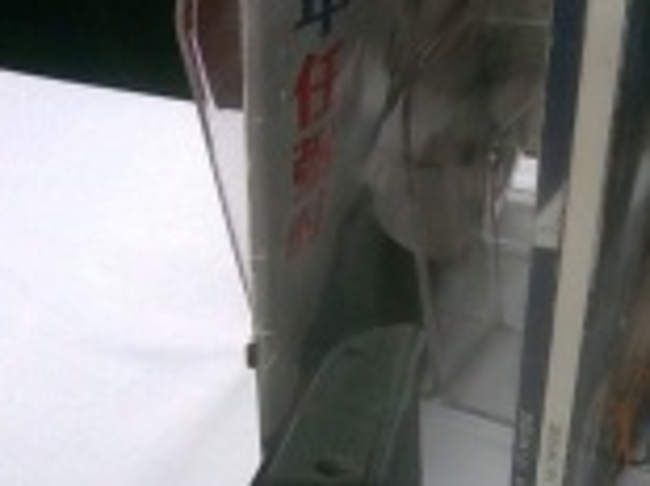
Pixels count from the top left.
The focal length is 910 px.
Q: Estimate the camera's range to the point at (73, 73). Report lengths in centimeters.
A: Approximately 176.3 cm
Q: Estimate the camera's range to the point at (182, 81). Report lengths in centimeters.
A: Approximately 168.8 cm
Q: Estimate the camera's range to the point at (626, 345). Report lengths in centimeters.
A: Approximately 22.7 cm
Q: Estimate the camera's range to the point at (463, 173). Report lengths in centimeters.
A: Approximately 29.9 cm
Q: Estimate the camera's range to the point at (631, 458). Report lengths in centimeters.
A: Approximately 27.6 cm
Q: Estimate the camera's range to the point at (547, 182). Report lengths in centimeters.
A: Approximately 17.6 cm
